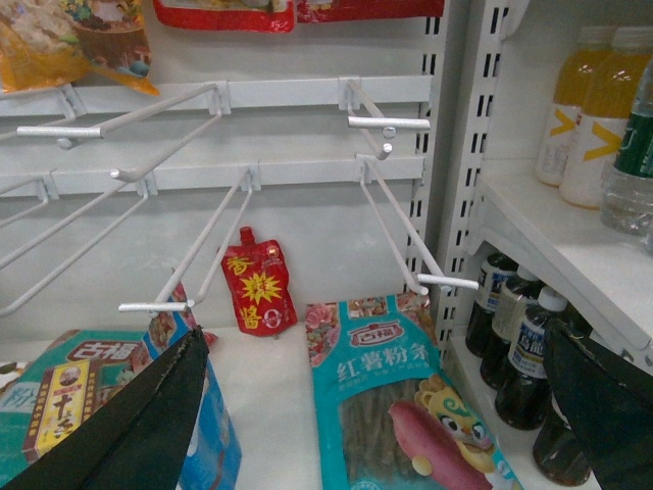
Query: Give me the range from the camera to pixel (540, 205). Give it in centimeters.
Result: 49.0 centimeters
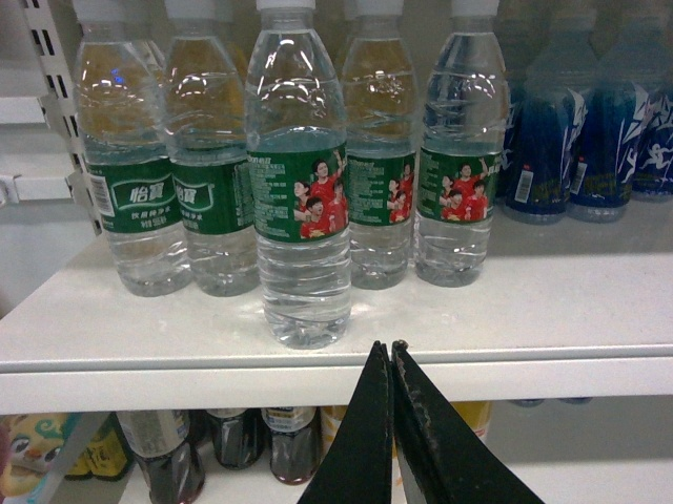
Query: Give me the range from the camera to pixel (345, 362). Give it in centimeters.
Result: 29.7 centimeters
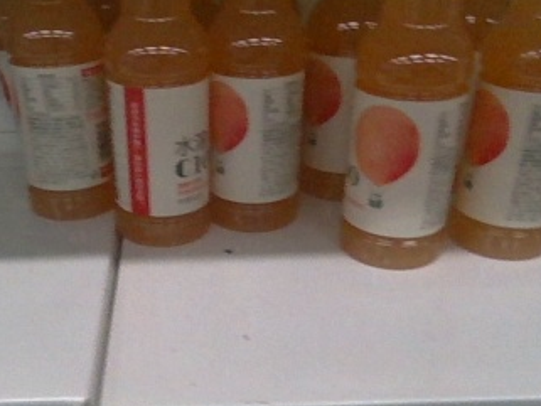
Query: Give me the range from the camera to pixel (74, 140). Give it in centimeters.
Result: 43.5 centimeters
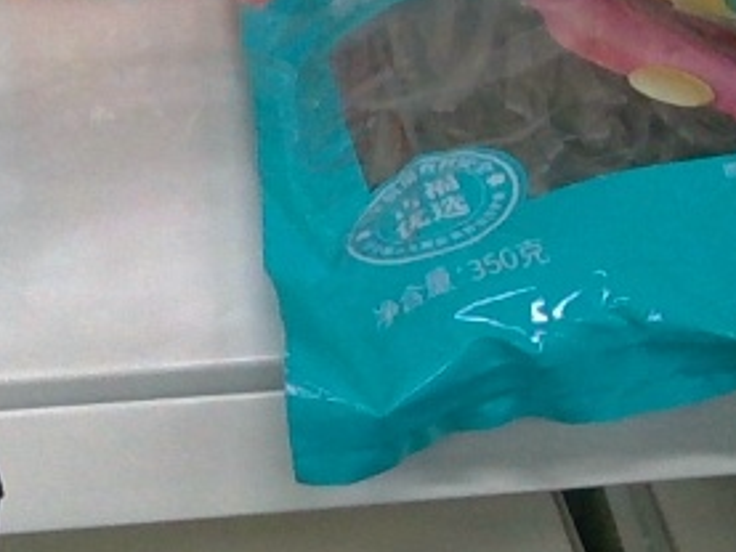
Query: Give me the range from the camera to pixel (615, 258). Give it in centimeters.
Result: 22.2 centimeters
